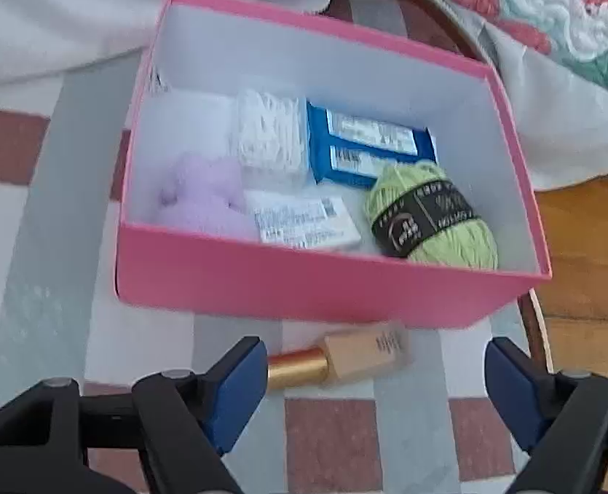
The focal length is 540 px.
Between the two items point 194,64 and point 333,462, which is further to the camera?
point 194,64

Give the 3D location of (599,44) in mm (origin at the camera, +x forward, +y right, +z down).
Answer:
(398, 253, -175)

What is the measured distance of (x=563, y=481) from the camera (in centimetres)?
6.2

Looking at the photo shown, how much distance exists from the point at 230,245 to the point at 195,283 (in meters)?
0.059

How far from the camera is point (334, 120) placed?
0.472m

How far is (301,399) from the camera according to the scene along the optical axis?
37.4 cm

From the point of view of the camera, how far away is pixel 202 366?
1.188 ft

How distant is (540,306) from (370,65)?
0.282 meters

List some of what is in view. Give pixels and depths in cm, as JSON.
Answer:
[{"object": "pink box", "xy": [321, 293], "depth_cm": 35.4}, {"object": "gold-capped bottle", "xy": [344, 359], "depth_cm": 36.5}, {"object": "checked rug", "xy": [1, 295], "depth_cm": 33.3}]

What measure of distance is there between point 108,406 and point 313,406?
296mm

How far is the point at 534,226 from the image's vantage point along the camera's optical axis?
37.7 centimetres

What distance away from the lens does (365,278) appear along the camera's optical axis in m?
0.333

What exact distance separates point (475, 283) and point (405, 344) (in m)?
0.070

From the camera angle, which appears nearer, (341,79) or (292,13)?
(292,13)

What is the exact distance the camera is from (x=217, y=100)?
0.470m

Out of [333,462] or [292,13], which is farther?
[292,13]

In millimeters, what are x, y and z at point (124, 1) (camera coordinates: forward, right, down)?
(409, -157, -203)

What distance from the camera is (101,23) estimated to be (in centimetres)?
40.4
